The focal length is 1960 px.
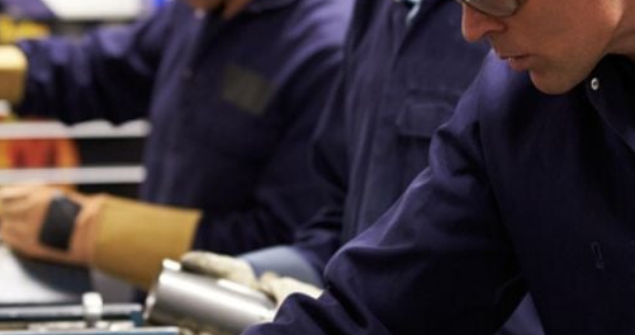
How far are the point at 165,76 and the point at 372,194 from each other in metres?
1.16

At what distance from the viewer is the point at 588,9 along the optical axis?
170cm

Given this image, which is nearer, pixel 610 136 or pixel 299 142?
pixel 610 136

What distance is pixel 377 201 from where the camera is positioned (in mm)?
2379

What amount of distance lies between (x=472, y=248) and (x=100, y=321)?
75 cm

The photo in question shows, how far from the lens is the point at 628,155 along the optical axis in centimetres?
179

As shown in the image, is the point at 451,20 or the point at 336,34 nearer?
the point at 451,20

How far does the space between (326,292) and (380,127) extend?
1.59ft

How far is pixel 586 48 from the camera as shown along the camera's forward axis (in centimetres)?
172

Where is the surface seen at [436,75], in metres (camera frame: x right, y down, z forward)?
(0.14, -0.11, 2.33)

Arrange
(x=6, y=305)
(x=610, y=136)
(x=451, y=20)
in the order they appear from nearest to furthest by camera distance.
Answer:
1. (x=610, y=136)
2. (x=451, y=20)
3. (x=6, y=305)

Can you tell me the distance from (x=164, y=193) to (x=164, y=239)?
0.20 m

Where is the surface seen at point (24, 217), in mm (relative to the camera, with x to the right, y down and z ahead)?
(-482, 82, 3239)

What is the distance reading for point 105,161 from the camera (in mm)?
5726

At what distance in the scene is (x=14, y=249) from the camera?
3.28 metres

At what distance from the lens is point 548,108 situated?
1.85 meters

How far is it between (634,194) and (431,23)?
0.62 m

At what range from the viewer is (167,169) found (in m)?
3.29

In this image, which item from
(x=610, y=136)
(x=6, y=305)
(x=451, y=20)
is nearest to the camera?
(x=610, y=136)

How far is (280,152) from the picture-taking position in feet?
10.3

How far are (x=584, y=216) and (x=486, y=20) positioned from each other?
0.70ft

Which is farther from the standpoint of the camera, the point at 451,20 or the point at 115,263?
the point at 115,263

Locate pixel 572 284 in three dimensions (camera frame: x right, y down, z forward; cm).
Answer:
(24, 11, 184)
